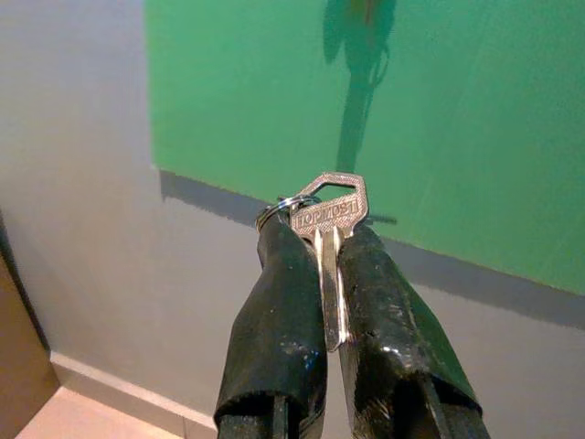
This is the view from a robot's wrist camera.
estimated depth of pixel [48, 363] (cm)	79.8
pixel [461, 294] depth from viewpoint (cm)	37.3
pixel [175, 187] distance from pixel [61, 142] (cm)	15.5
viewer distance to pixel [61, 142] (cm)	44.1
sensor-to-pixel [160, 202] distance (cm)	43.9
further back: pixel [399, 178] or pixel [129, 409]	pixel [129, 409]
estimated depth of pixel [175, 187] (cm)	41.7
